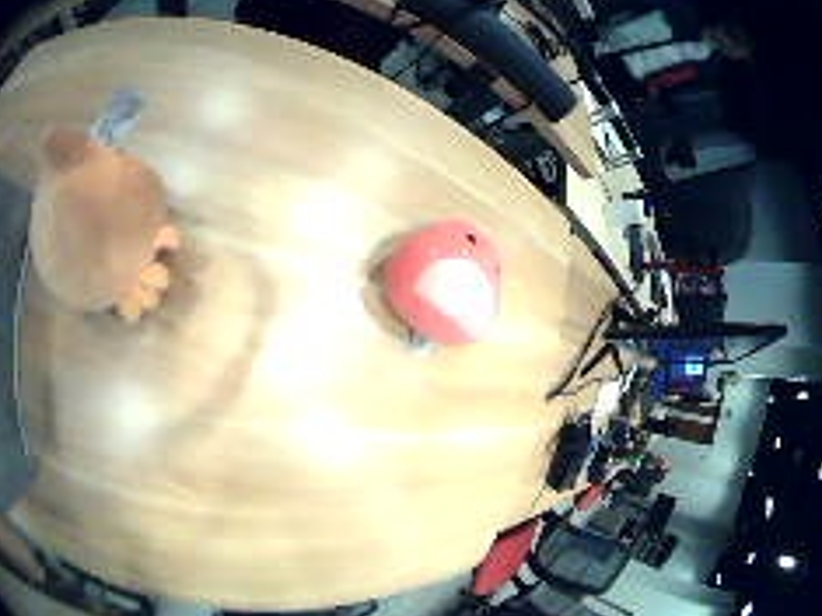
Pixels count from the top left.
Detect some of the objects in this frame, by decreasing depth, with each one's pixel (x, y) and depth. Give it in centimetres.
red chair: [589, 498], 133.2 cm
red plush toy: [442, 281], 21.1 cm

